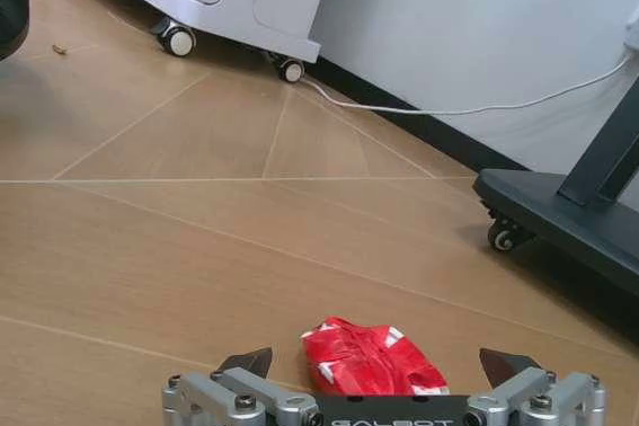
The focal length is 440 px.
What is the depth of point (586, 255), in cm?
45.4
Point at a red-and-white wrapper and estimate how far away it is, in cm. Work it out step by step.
Location: (370, 357)
Opposite edges: (305, 356), (425, 356)
Size in pixels = 425 - 305 = 120 px
Actual size: about 6.6 cm
Depth = focal length * actual size / size in pixels = 440 * 6.6 / 120 = 24.2 cm
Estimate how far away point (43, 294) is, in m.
0.223
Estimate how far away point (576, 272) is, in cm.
62.5
